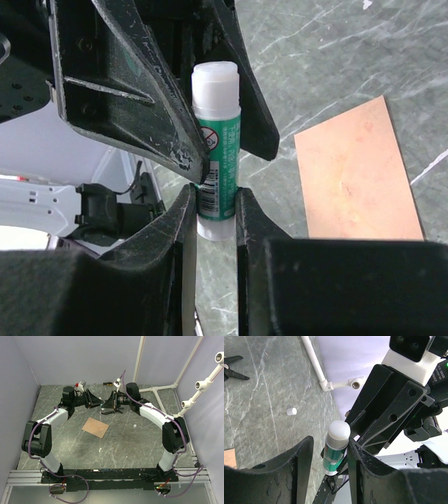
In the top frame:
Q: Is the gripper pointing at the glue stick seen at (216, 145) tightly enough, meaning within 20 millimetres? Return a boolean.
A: false
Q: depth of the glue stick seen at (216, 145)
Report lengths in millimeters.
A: 125 millimetres.
